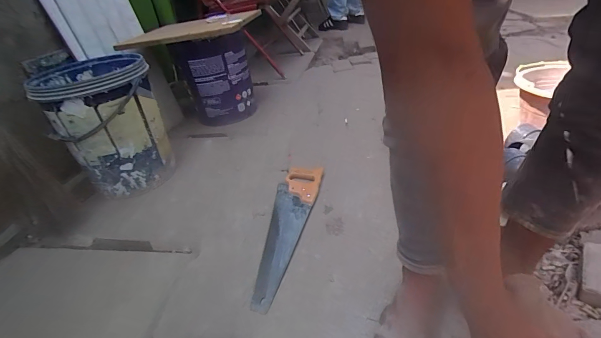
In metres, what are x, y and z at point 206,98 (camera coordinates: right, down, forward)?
(-0.364, -0.273, 1.271)

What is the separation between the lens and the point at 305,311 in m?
0.639

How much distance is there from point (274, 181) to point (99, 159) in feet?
1.625

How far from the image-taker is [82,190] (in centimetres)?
102.3

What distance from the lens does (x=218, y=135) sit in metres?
1.302

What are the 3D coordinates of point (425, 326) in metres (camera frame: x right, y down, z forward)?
(0.202, 0.254, 0.532)

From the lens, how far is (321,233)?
0.811 metres

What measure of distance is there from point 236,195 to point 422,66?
77.3 centimetres

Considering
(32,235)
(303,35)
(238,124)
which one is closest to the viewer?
(32,235)

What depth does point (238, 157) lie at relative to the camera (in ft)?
3.808

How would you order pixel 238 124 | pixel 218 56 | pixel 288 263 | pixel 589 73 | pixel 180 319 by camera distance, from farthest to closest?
pixel 238 124, pixel 218 56, pixel 288 263, pixel 180 319, pixel 589 73

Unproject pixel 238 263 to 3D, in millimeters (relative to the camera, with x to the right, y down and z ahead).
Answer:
(-139, 214, 741)

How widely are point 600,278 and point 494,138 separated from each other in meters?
0.552

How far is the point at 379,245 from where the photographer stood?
75.9cm

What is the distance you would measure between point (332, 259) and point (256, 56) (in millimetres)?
1329

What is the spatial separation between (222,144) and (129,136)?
1.220 ft

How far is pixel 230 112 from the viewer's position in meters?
1.343

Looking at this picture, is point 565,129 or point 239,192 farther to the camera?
point 239,192

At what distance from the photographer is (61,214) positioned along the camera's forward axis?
0.988 metres

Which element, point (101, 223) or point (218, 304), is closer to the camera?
point (218, 304)

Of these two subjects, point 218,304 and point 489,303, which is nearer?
point 489,303

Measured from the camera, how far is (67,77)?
0.982 meters

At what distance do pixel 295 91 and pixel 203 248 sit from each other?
1.033m
